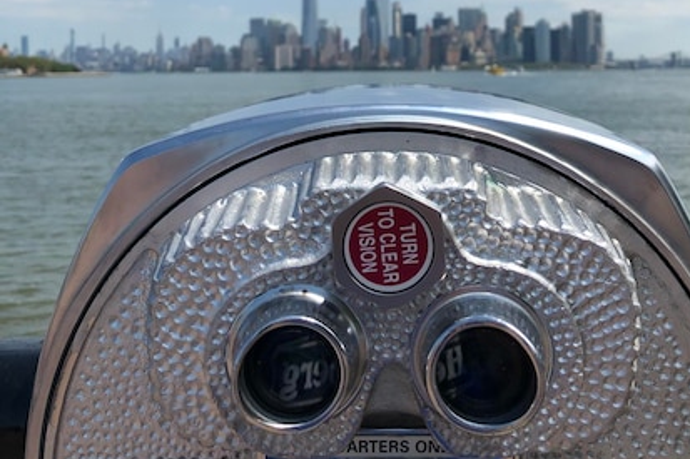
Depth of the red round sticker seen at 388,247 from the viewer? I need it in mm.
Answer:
Its depth is about 570 mm.
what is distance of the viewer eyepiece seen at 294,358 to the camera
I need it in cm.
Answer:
Roughly 57.5 cm.
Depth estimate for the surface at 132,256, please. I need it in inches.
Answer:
It's roughly 23.5 in from the lens.
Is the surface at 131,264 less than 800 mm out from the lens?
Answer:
yes
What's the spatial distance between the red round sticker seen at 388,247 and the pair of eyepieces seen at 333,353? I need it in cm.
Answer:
They're about 4.2 cm apart.
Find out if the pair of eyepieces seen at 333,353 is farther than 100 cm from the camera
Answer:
no
